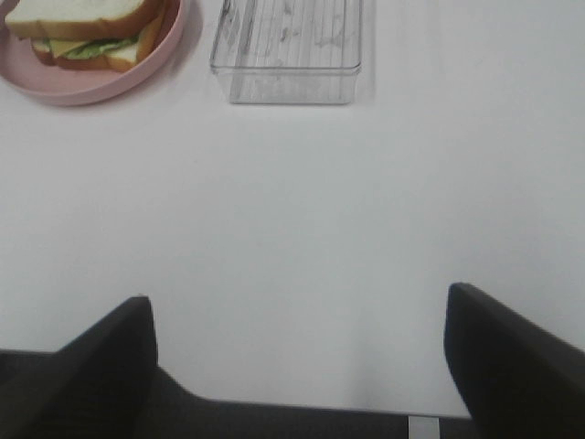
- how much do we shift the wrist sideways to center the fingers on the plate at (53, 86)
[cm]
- 23.1 cm left.
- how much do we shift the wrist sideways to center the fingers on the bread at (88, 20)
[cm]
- 19.2 cm left.
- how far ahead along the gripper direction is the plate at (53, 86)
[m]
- 0.375 m.
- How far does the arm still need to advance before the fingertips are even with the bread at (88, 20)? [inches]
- 15.2 in.
